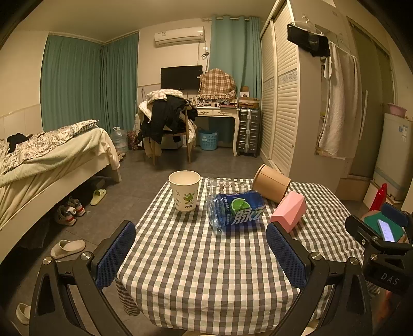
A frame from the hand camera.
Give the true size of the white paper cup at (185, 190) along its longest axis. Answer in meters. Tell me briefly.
It comes to about 0.098 m.
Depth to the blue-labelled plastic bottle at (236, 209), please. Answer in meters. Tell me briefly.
0.288 m or so.
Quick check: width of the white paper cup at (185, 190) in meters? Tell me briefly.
0.060 m, roughly.
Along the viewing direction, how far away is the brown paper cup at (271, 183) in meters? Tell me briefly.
It's roughly 0.363 m from the lens.
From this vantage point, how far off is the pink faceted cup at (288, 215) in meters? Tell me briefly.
About 0.267 m.
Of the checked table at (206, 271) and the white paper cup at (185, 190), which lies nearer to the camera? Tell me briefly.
The checked table is in front.
